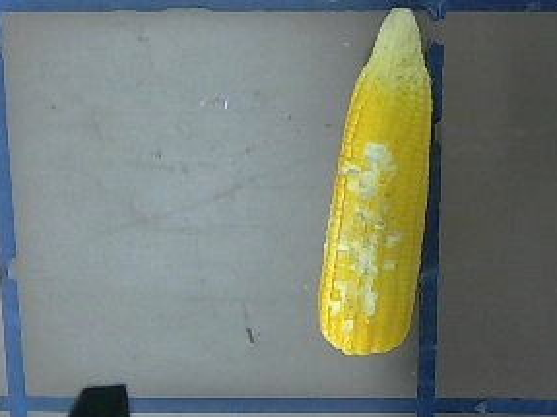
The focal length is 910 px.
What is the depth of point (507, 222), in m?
0.496
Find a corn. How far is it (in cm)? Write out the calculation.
Location: (371, 262)
Endpoints: (358, 353), (407, 10)
Span in pixels = sqrt((407 - 358)^2 + (353 - 10)^2) = 346 px
Real span ≈ 17.7 cm
Distance = focal length * real span / span in pixels = 910 * 17.7 / 346 = 46.6 cm
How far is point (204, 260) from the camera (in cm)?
50.4
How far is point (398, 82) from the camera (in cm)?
44.0
